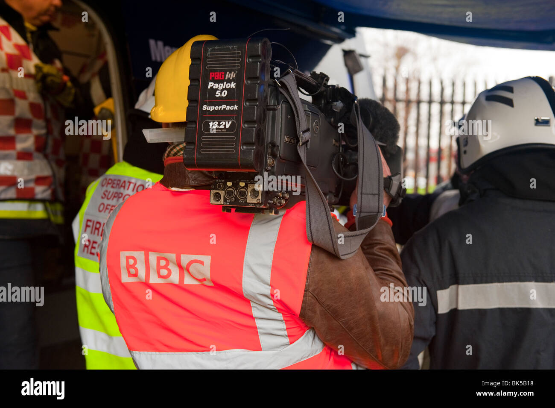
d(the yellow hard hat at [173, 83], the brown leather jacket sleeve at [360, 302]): 0.50m
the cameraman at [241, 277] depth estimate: 1.13m
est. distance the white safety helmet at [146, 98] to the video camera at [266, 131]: 0.65m
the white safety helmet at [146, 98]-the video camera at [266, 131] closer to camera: the video camera
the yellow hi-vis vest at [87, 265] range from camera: 1.56m
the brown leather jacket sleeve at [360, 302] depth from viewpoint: 1.13m
